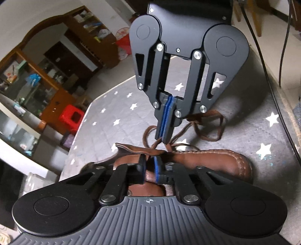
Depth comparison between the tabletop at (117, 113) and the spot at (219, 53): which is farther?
the tabletop at (117, 113)

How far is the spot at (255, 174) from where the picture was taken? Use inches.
around 4.6 in

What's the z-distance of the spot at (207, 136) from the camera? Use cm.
around 18.5 cm

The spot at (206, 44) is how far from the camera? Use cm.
around 9.3 cm

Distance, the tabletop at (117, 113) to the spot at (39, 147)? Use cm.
around 198.1 cm

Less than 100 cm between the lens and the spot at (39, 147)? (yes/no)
no

